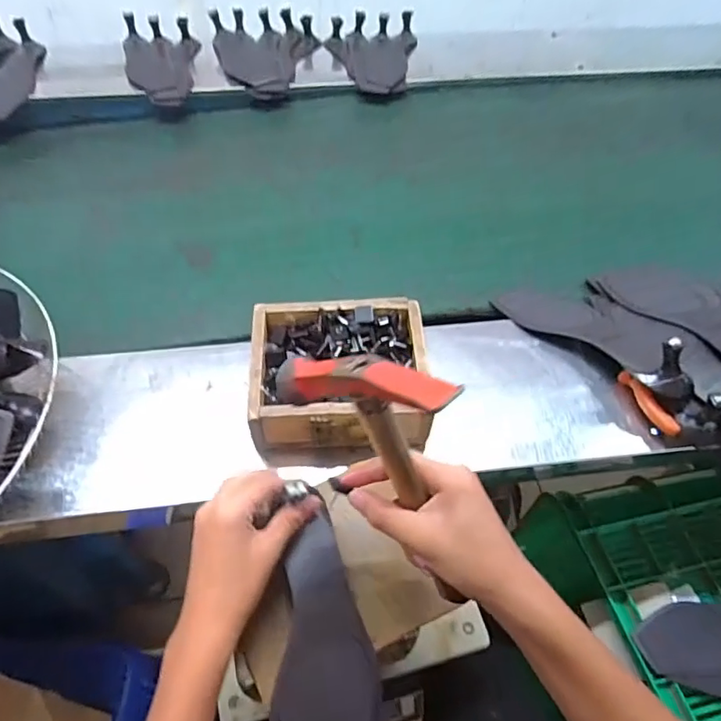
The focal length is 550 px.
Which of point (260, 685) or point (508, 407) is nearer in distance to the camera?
point (260, 685)

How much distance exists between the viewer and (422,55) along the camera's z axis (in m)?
1.125

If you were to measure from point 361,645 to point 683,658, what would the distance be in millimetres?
483

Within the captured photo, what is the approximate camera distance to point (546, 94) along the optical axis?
1.067m

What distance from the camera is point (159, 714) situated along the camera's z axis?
0.348 m

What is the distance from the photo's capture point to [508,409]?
2.010ft

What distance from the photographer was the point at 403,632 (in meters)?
0.431

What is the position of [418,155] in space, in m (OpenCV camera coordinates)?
(0.098, -0.352, 0.978)

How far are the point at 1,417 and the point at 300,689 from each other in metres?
0.338

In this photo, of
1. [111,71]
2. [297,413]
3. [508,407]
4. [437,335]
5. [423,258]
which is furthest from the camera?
[111,71]

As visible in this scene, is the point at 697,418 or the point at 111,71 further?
the point at 111,71

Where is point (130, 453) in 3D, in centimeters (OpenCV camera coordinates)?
(-23.9, 9.8, 55.9)

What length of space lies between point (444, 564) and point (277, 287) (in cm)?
49.2

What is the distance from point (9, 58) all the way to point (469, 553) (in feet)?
3.879

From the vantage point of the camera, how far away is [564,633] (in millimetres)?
349

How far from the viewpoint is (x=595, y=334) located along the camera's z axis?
2.071ft

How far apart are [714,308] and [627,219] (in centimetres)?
28.2

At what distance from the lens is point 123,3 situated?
165.0 centimetres

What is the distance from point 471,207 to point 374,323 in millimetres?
376

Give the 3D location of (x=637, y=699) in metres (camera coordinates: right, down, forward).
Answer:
(0.175, 0.215, 0.343)

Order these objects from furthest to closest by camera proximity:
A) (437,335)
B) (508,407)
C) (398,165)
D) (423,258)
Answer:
(398,165)
(423,258)
(437,335)
(508,407)

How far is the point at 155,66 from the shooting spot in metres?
1.035
